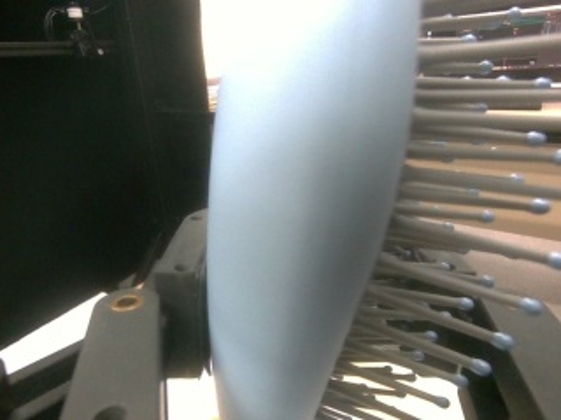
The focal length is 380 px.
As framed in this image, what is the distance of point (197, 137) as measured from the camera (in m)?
1.396

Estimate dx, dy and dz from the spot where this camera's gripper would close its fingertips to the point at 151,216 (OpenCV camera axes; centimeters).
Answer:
(-53.2, 1.9, 142.2)

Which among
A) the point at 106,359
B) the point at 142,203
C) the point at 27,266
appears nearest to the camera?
the point at 106,359

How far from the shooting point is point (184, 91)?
1.367m

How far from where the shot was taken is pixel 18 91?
1073 mm

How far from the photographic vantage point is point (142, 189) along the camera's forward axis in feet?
4.870

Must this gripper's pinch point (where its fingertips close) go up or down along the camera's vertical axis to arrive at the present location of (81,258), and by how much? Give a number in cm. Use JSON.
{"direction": "down", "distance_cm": 16.7}

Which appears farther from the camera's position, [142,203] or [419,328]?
[142,203]

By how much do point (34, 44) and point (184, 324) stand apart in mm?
1326

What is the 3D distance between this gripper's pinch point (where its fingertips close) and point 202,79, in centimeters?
135.2

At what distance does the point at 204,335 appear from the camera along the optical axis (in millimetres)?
73

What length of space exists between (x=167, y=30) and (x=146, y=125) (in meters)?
0.333

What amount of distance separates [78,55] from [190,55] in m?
0.363

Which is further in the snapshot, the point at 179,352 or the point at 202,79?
the point at 202,79

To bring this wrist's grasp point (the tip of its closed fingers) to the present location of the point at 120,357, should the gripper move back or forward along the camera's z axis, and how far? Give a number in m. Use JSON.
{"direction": "back", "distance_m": 0.054}

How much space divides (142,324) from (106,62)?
1.422 meters

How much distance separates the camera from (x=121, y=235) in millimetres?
1451

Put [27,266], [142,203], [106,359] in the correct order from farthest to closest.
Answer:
[142,203] → [27,266] → [106,359]

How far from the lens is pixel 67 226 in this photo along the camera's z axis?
1267 millimetres

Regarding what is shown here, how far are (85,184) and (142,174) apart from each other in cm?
23.3

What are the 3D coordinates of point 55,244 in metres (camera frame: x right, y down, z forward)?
(-0.757, 0.115, 1.240)

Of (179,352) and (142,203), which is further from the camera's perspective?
(142,203)

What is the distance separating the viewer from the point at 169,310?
73 mm

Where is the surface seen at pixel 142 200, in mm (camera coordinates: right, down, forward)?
(-549, -38, 1492)

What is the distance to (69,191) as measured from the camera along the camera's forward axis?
1248mm

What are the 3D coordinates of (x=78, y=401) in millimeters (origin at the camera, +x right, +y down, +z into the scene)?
(-29, 27, 52)

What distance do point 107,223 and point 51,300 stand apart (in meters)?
0.322
